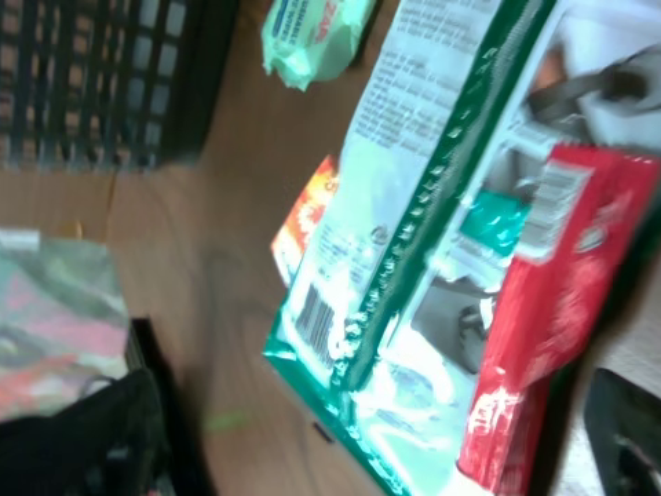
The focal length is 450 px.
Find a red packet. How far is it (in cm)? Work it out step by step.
Pixel: (534, 303)
Edges: (498, 294), (590, 332)
Size in the image = √((590 − 498)² + (332 − 294)²) = 100 px
Actual size ≈ 3.2 cm
Distance from the camera = focal length × actual size ÷ size in the image = 450 × 3.2 ÷ 100 = 14.4 cm
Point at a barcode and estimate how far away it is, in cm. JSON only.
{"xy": [320, 327], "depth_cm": 22.4}
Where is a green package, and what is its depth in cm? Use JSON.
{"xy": [398, 276], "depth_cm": 19.4}
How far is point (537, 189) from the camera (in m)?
0.16
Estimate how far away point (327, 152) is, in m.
0.29
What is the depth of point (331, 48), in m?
0.26
